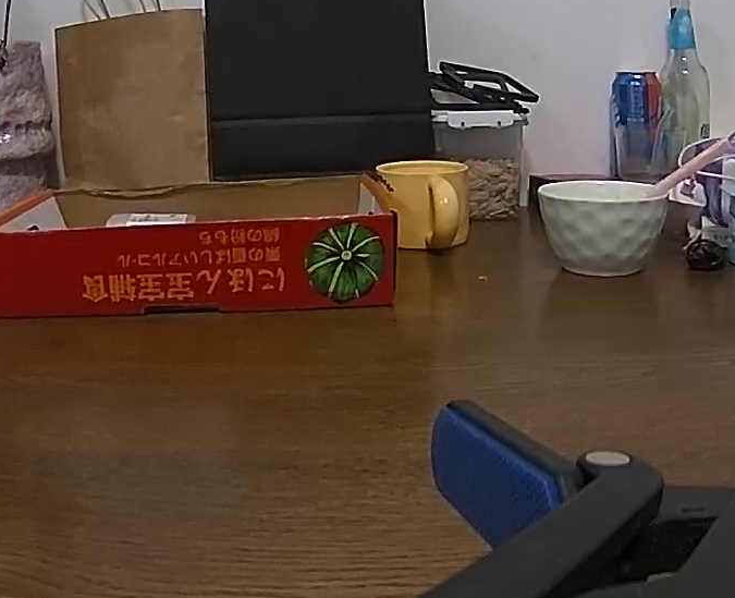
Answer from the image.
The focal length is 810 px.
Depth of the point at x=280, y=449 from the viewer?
about 39.4 centimeters
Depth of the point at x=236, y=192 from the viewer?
about 80.1 centimeters
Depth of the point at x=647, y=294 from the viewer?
about 62.7 centimeters
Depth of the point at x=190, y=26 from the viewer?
about 92.2 centimeters
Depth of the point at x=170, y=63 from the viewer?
about 92.8 centimeters
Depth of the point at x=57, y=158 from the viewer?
about 99.2 centimeters
